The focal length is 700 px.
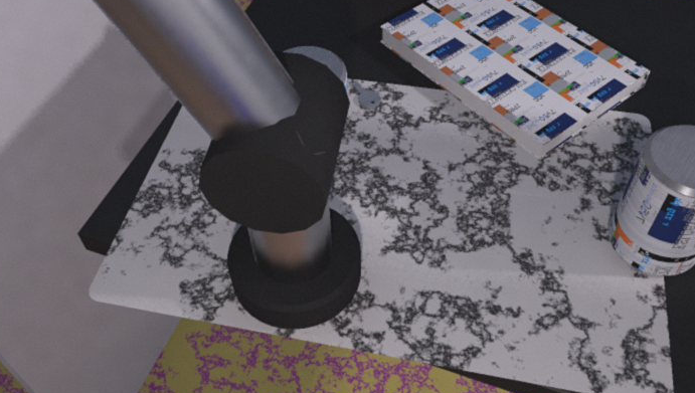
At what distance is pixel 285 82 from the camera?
432 millimetres

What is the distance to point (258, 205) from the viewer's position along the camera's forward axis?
1.493 ft

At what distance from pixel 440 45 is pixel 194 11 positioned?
0.423 metres

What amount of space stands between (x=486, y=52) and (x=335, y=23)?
0.599 ft

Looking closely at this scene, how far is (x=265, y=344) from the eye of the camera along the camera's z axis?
1567 millimetres

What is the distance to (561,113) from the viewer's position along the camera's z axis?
26.85 inches

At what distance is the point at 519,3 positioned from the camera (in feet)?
2.597

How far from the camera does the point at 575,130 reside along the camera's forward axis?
0.691 m

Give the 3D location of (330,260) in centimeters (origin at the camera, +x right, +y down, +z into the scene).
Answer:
(-1.4, 5.2, 56.6)

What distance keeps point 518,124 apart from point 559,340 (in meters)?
0.216

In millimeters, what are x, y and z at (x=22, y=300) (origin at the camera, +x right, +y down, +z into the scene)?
(-488, 156, 1051)

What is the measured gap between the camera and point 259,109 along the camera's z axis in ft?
1.370

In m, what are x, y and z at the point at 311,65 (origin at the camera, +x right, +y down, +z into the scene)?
(-0.024, -0.087, 0.466)

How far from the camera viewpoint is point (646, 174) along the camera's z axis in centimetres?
53.1

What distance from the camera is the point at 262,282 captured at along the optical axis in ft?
1.820

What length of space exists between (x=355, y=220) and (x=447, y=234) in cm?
8.2

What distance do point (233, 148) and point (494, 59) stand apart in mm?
401
